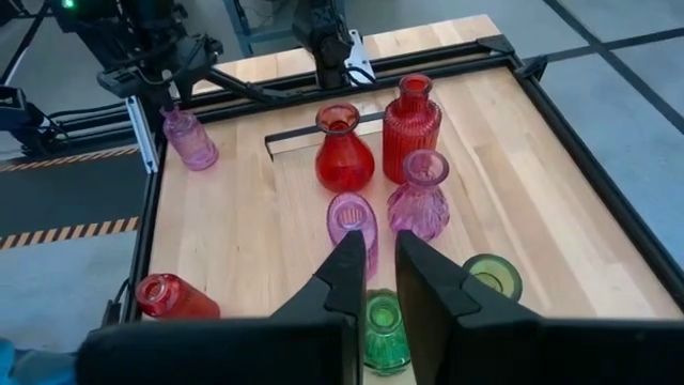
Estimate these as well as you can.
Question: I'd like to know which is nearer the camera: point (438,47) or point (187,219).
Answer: That's point (187,219).

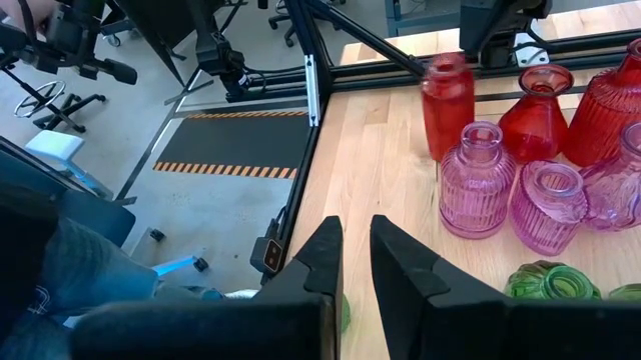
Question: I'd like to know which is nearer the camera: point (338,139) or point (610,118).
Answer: That's point (610,118).

